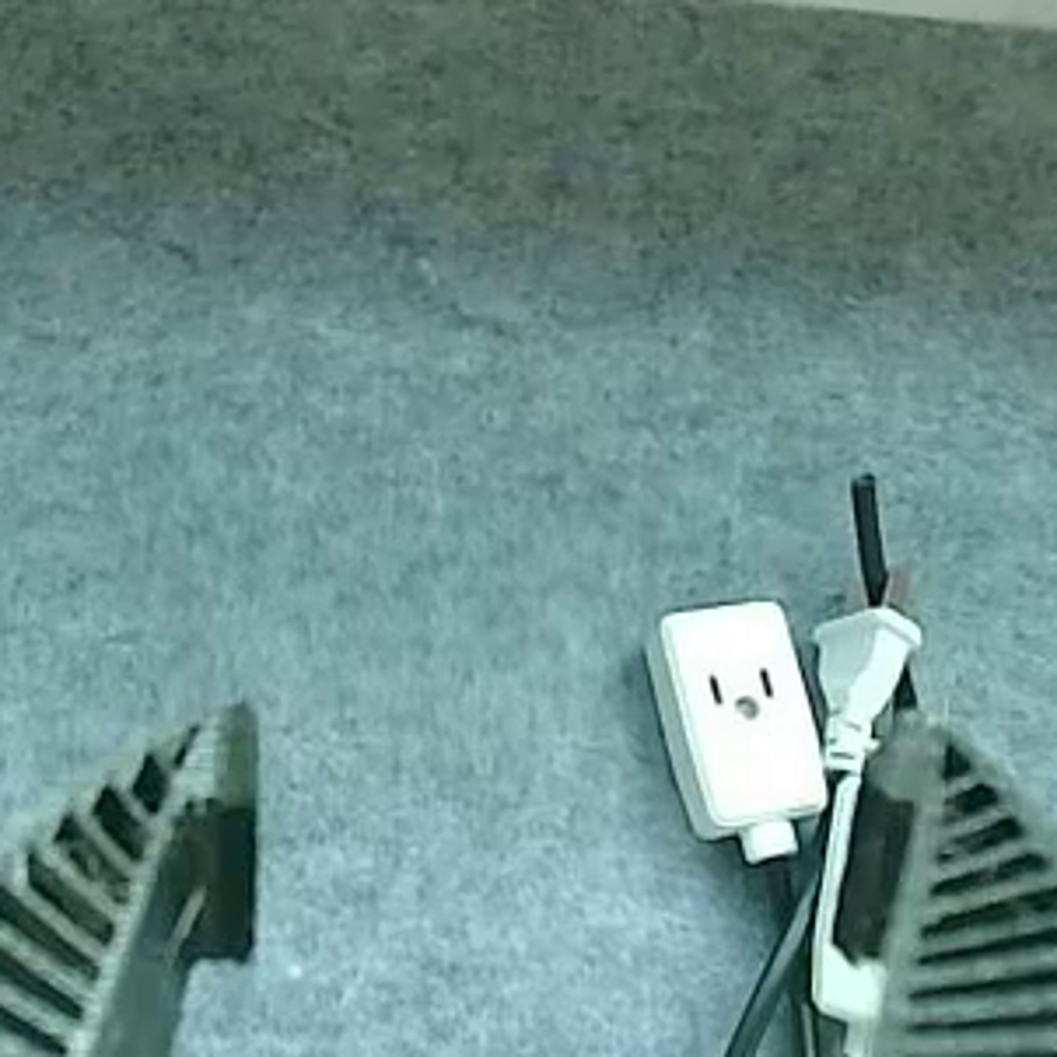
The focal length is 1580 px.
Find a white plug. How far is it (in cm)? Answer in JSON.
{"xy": [726, 670], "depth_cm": 35.4}
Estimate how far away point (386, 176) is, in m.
0.427
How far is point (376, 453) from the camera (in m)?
0.391
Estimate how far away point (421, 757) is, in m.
0.359
